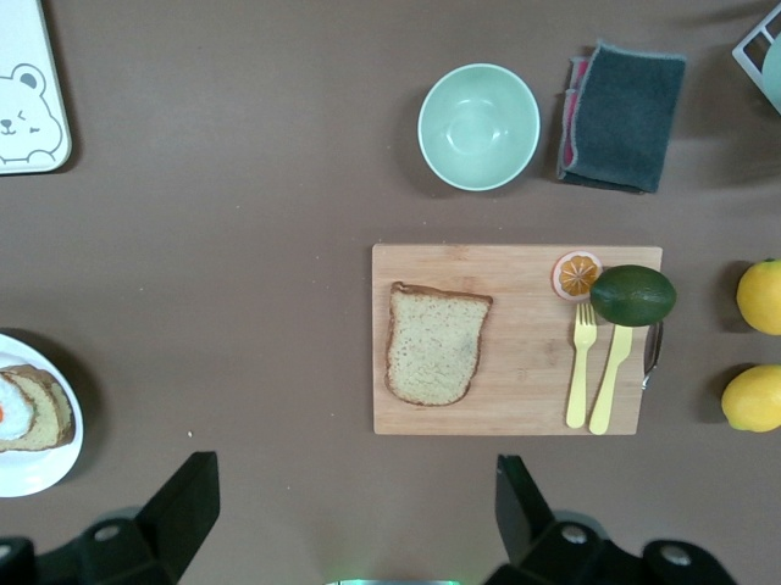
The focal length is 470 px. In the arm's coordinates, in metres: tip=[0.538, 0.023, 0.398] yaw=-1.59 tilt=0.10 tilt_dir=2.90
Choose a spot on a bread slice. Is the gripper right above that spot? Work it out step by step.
Bread slice: pixel (432, 354)
Spot straight below the gripper: (388, 274)
Error right in the picture ≈ 0.051 m
Error up in the picture ≈ -0.096 m
Picture right, in the arm's axes = (cos(yaw), sin(yaw)) = (cos(-1.59), sin(-1.59)) = (-0.019, -1.000)
Picture up, in the arm's axes = (-sin(yaw), cos(yaw)) = (1.000, -0.019)
Move = error right × picture right + error up × picture up = 0.051 × (-0.019, -1.000) + (-0.096) × (1.000, -0.019) = (-0.097, -0.049) m
Goal = tip + move = (0.538, 0.023) + (-0.097, -0.049) = (0.441, -0.026) m
Distance to move = √((-0.097)² + (-0.049)²) = 0.109 m
Lined up (within 0.02 m)? 0.109 ≥ 0.02, so no
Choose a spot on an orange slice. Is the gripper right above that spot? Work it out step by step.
Orange slice: pixel (576, 271)
Spot straight below the gripper: (388, 274)
Error right in the picture ≈ 0.214 m
Error up in the picture ≈ 0.002 m
Picture right, in the arm's axes = (cos(yaw), sin(yaw)) = (cos(-1.59), sin(-1.59)) = (-0.019, -1.000)
Picture up, in the arm's axes = (-sin(yaw), cos(yaw)) = (1.000, -0.019)
Move = error right × picture right + error up × picture up = 0.214 × (-0.019, -1.000) + 0.002 × (1.000, -0.019) = (-0.002, -0.214) m
Goal = tip + move = (0.538, 0.023) + (-0.002, -0.214) = (0.536, -0.191) m
Distance to move = √((-0.002)² + (-0.214)²) = 0.214 m
Lined up (within 0.02 m)? 0.214 ≥ 0.02, so no
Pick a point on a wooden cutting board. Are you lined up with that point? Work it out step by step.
Wooden cutting board: pixel (516, 396)
Spot straight below the gripper: (388, 274)
Error right in the picture ≈ 0.155 m
Error up in the picture ≈ -0.155 m
Picture right, in the arm's axes = (cos(yaw), sin(yaw)) = (cos(-1.59), sin(-1.59)) = (-0.019, -1.000)
Picture up, in the arm's axes = (-sin(yaw), cos(yaw)) = (1.000, -0.019)
Move = error right × picture right + error up × picture up = 0.155 × (-0.019, -1.000) + (-0.155) × (1.000, -0.019) = (-0.158, -0.152) m
Goal = tip + move = (0.538, 0.023) + (-0.158, -0.152) = (0.380, -0.129) m
Distance to move = √((-0.158)² + (-0.152)²) = 0.219 m
Lined up (within 0.02 m)? 0.219 ≥ 0.02, so no
